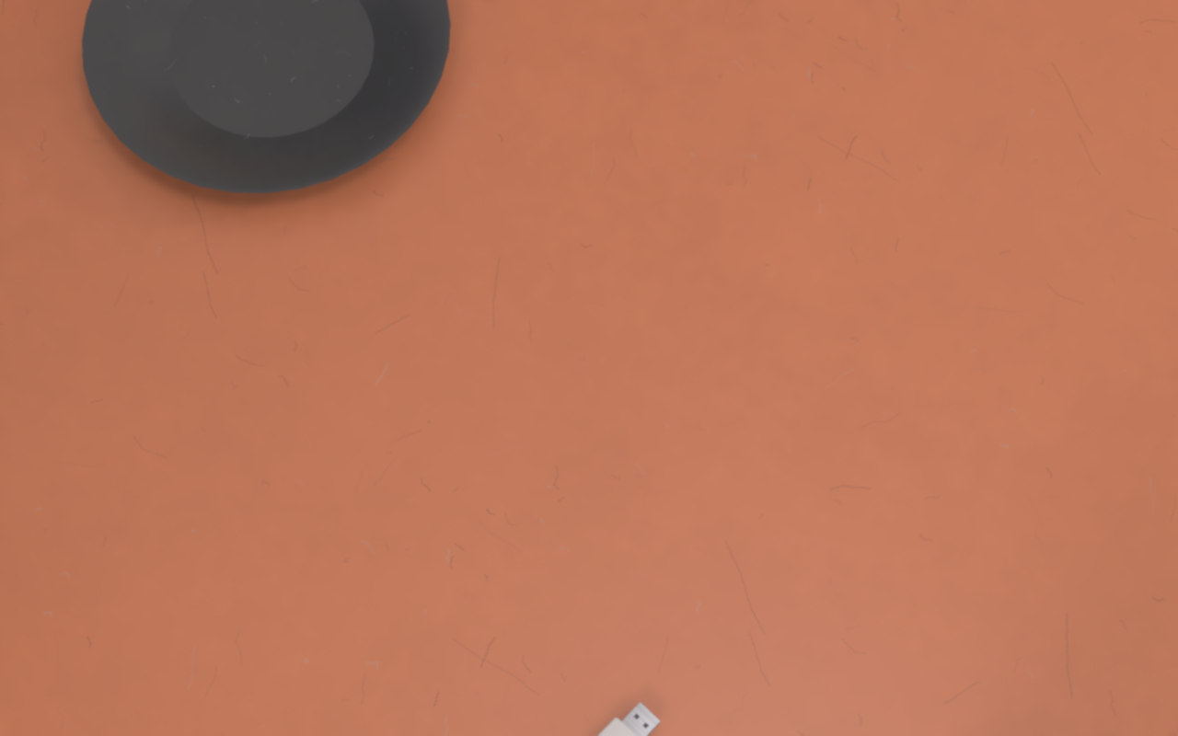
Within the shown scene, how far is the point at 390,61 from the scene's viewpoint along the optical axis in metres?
0.83

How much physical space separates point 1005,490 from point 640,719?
19.6 cm

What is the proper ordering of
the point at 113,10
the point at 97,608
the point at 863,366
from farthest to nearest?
1. the point at 113,10
2. the point at 863,366
3. the point at 97,608

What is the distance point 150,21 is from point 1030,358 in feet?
1.50

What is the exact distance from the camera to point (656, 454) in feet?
2.51

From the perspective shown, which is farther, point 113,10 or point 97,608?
point 113,10

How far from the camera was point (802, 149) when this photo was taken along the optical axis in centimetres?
82.7

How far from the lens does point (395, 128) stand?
0.81 meters

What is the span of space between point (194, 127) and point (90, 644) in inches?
9.99

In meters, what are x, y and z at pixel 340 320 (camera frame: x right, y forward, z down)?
(-0.116, 0.788, -0.022)

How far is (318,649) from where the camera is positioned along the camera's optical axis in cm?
72.7

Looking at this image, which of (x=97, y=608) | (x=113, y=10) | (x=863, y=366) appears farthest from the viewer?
(x=113, y=10)

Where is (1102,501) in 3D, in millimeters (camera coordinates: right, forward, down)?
(230, 758, 60)

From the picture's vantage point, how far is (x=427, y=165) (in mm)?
821

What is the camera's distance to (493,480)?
0.76m

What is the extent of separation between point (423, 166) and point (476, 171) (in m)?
0.03

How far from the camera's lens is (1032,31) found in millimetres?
856

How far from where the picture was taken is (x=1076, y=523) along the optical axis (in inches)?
29.69

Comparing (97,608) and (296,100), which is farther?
(296,100)

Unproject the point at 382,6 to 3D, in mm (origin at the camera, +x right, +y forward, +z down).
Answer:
(-103, 847, -181)

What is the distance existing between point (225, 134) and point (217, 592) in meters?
0.23

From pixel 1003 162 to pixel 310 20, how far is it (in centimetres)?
35.0
